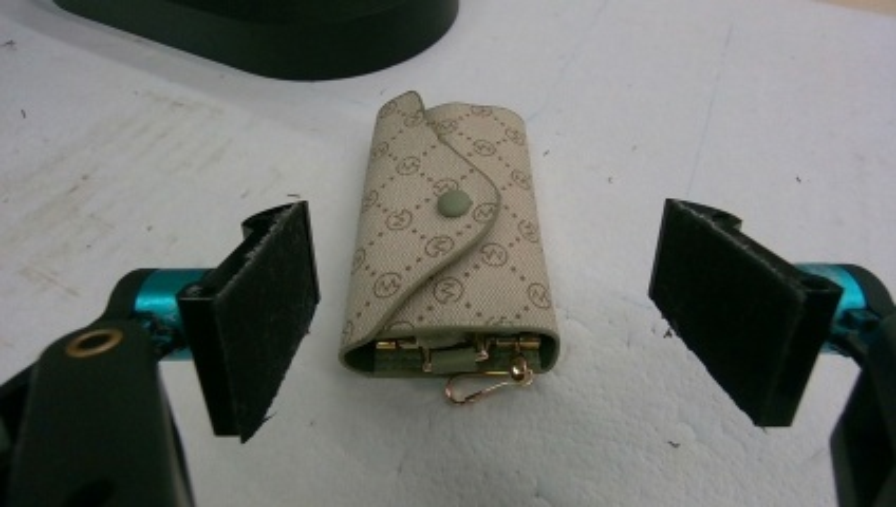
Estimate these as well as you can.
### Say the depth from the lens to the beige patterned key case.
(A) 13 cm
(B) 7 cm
A

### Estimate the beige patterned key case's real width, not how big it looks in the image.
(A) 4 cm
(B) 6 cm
B

